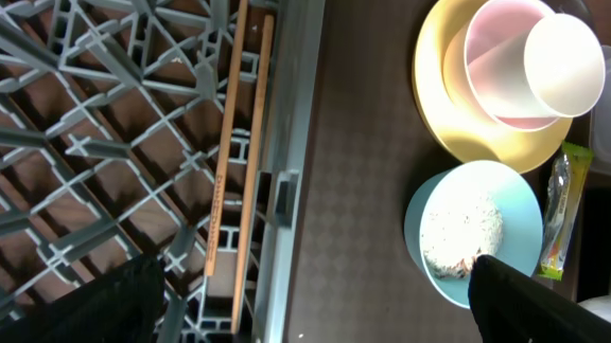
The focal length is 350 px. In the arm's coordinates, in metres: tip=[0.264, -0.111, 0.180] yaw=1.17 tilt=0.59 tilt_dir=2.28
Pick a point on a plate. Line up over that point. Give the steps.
Plate: pixel (471, 136)
Spot straight below the gripper: (247, 212)
Offset right in the image ≈ 0.208 m
Offset up in the image ≈ 0.066 m
Image right, in the arm's axes = (cos(yaw), sin(yaw)) = (cos(1.17), sin(1.17)) = (0.390, 0.921)
Image up, in the arm's axes = (-sin(yaw), cos(yaw)) = (-0.921, 0.390)
Move = offset right × image right + offset up × image up = 0.208 × (0.390, 0.921) + 0.066 × (-0.921, 0.390) = (0.020, 0.217) m
Target = tip + move = (0.264, -0.111) + (0.020, 0.217) = (0.284, 0.106) m
Distance to move = √(0.020² + 0.217²) = 0.218 m
Lined up before the move (within 0.02 m)? 0.218 ≥ 0.02, so no
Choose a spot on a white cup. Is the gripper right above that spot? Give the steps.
White cup: pixel (537, 77)
Spot straight below the gripper: (247, 212)
Offset right in the image ≈ 0.197 m
Offset up in the image ≈ 0.100 m
Image right, in the arm's axes = (cos(yaw), sin(yaw)) = (cos(1.17), sin(1.17)) = (0.390, 0.921)
Image up, in the arm's axes = (-sin(yaw), cos(yaw)) = (-0.921, 0.390)
Move = offset right × image right + offset up × image up = 0.197 × (0.390, 0.921) + 0.100 × (-0.921, 0.390) = (-0.015, 0.220) m
Target = tip + move = (0.264, -0.111) + (-0.015, 0.220) = (0.249, 0.109) m
Distance to move = √((-0.015)² + 0.220²) = 0.221 m
Lined up (within 0.02 m)? 0.221 ≥ 0.02, so no
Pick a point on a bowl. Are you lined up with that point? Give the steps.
Bowl: pixel (487, 177)
Spot straight below the gripper: (247, 212)
Offset right in the image ≈ 0.202 m
Offset up in the image ≈ 0.028 m
Image right, in the arm's axes = (cos(yaw), sin(yaw)) = (cos(1.17), sin(1.17)) = (0.390, 0.921)
Image up, in the arm's axes = (-sin(yaw), cos(yaw)) = (-0.921, 0.390)
Move = offset right × image right + offset up × image up = 0.202 × (0.390, 0.921) + 0.028 × (-0.921, 0.390) = (0.053, 0.197) m
Target = tip + move = (0.264, -0.111) + (0.053, 0.197) = (0.317, 0.086) m
Distance to move = √(0.053² + 0.197²) = 0.204 m
Lined up (within 0.02 m)? 0.204 ≥ 0.02, so no
